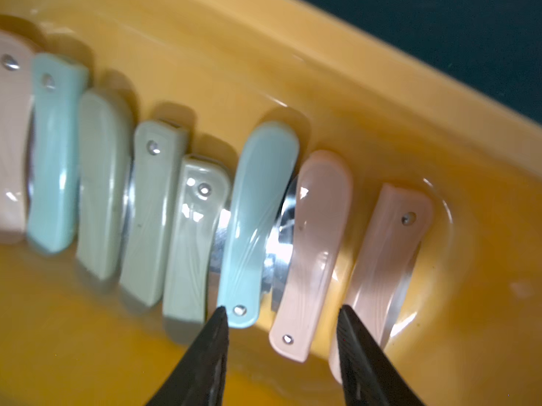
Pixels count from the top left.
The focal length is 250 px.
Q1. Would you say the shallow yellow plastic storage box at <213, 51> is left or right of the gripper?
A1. Left.

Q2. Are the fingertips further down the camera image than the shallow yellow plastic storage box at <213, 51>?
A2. Yes.

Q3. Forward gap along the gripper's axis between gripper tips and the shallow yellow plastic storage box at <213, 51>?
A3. 46 millimetres.

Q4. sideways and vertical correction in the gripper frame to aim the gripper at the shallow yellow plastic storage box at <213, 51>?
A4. Left: 24 millimetres, up: 88 millimetres.

